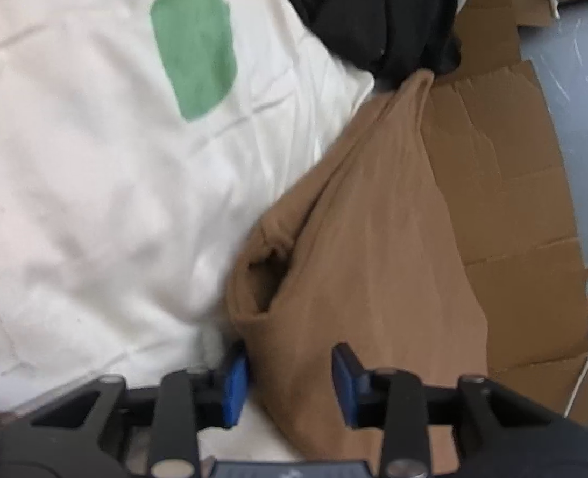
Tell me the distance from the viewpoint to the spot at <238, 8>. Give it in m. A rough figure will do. ~0.16m.
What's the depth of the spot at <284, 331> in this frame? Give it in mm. ~137mm.
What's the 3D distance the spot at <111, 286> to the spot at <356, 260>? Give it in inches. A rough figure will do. ~5in.
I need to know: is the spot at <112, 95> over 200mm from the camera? No.
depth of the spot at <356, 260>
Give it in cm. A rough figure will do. ~20cm.
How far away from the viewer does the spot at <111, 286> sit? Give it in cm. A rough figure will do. ~10cm.
